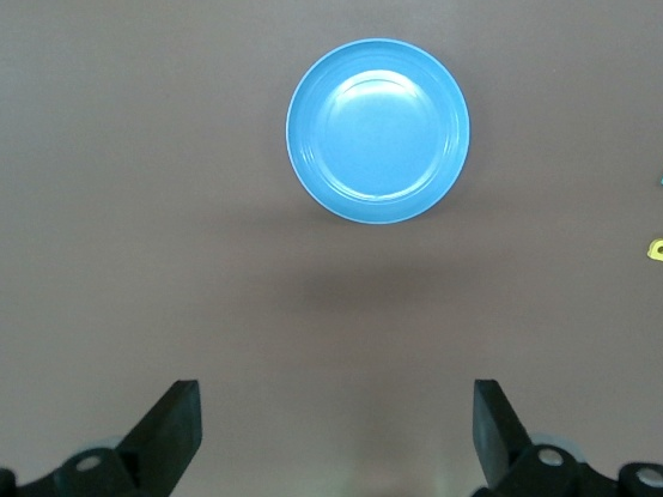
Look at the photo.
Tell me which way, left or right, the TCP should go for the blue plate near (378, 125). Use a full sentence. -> In this image, the blue plate sits on the gripper's right.
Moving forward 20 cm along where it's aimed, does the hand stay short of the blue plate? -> Yes.
